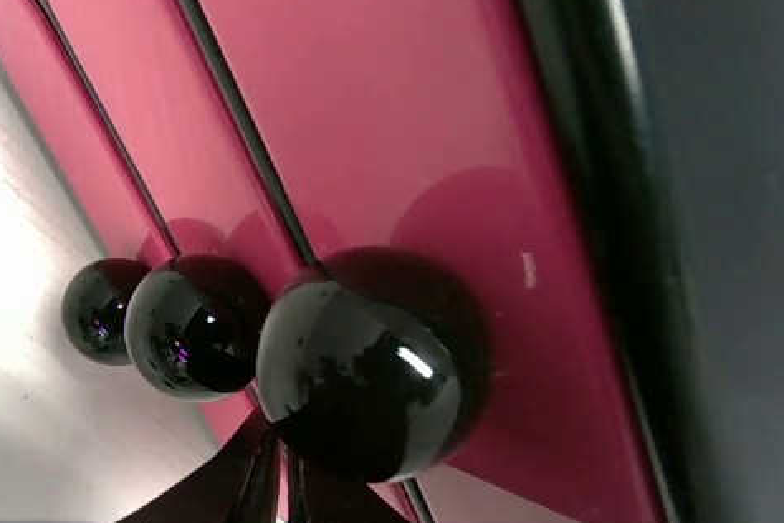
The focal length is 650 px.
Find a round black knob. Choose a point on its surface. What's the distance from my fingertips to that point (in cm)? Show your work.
Where the fingertips would meet: at (283, 418), depth ≈ 14.9 cm
Round black knob: at (374, 361), depth ≈ 7.4 cm
Forward = object depth - fingertip depth = 7.4 - 14.9 = -7.5 cm
Right of the fingertips ≈ 1.3 cm
Down from the fingertips ≈ -1.5 cm
Total distance = √(forward² + right² + down²) = √((-7.5)² + 1.3² + (-1.5)²) = 7.8 cm
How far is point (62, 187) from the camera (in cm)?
20.3
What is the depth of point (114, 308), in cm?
17.3
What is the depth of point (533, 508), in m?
0.097
